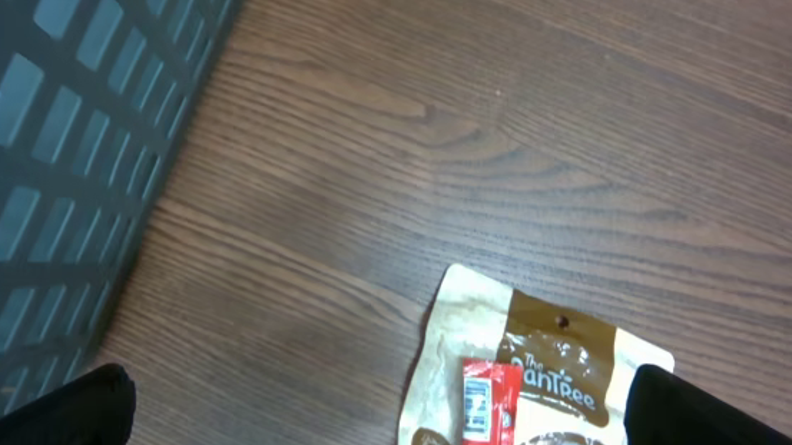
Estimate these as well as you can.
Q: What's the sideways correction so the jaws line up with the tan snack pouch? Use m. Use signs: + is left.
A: -0.125
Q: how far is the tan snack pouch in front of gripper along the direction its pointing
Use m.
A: 0.145
